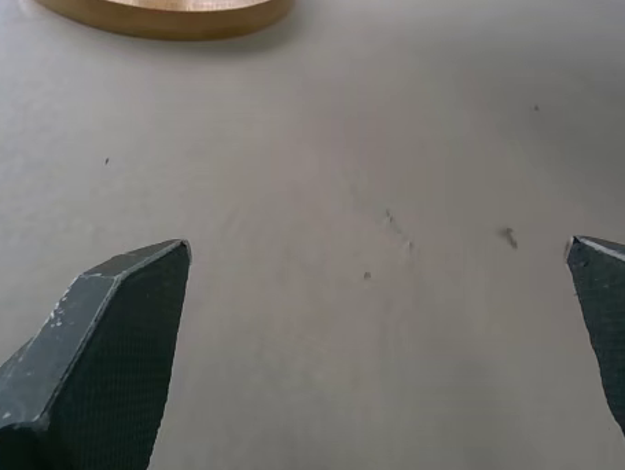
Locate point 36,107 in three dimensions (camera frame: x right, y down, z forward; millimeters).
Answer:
(-99, -46, 196)

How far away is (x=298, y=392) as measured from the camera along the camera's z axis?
0.455 feet

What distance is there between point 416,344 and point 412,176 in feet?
0.243

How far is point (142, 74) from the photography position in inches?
8.68

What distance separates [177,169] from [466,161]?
0.112m

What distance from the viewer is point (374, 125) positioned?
0.222 meters

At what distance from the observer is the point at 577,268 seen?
9.8cm

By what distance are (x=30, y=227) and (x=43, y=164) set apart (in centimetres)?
2.8

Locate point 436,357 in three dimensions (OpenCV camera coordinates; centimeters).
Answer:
(3.5, 3.4, 15.1)

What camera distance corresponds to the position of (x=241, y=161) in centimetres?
19.5

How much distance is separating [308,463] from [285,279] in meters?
0.054

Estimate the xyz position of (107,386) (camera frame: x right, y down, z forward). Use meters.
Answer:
(-0.025, 0.019, 0.069)

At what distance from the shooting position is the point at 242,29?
9.87 inches

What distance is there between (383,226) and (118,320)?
12.4 centimetres

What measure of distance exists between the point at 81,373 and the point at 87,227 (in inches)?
4.30

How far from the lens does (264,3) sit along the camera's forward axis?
0.828ft

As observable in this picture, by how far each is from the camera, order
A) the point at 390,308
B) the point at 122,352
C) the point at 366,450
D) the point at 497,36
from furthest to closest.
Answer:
the point at 497,36, the point at 390,308, the point at 366,450, the point at 122,352

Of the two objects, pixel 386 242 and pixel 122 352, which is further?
pixel 386 242

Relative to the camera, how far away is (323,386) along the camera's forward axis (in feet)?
0.461

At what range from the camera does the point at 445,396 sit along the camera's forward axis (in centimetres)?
14.2

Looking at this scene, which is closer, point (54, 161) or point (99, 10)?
point (54, 161)

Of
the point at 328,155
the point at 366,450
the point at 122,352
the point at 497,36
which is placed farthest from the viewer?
the point at 497,36

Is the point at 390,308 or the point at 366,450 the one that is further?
the point at 390,308
